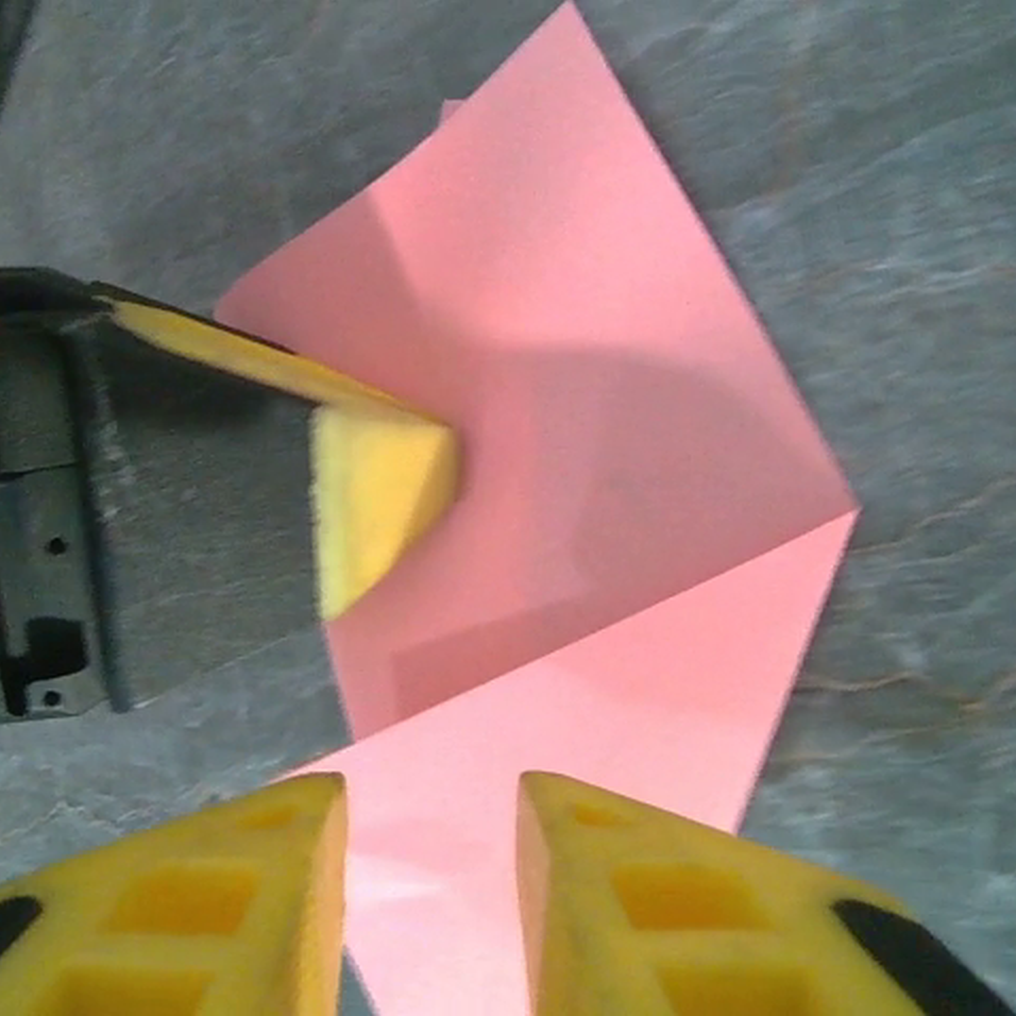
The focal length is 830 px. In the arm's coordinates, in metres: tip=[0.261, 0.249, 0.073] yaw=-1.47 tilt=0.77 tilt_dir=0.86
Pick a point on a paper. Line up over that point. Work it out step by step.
Paper: pixel (530, 281)
Spot straight below the gripper: (618, 728)
Error right in the picture ≈ -0.014 m
Error up in the picture ≈ 0.079 m
Picture right, in the arm's axes = (cos(yaw), sin(yaw)) = (cos(-1.47), sin(-1.47)) = (0.101, -0.995)
Picture up, in the arm's axes = (-sin(yaw), cos(yaw)) = (0.995, 0.101)
Move = error right × picture right + error up × picture up = -0.014 × (0.101, -0.995) + 0.079 × (0.995, 0.101) = (0.077, 0.022) m
Target = tip + move = (0.261, 0.249) + (0.077, 0.022) = (0.338, 0.271) m
Length of the move = √(0.077² + 0.022²) = 0.080 m
Already lined up (within 0.02 m)? 0.080 ≥ 0.02, so no
